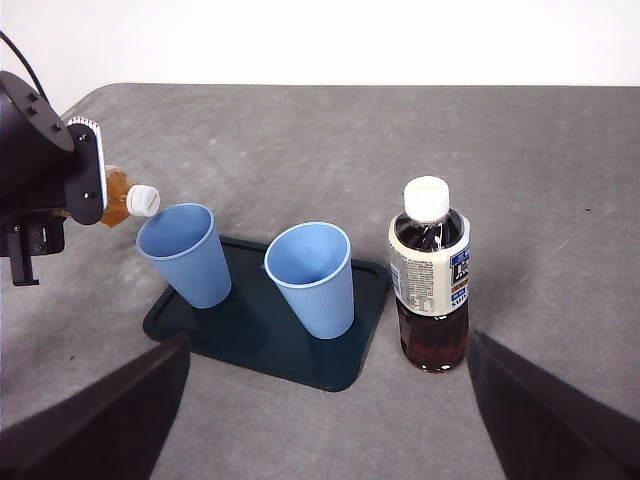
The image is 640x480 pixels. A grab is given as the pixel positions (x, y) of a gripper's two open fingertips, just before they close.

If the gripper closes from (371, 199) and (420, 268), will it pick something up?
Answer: No

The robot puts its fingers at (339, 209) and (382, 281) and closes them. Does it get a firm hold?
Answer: No

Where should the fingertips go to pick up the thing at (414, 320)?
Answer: [[381, 227], [479, 208]]

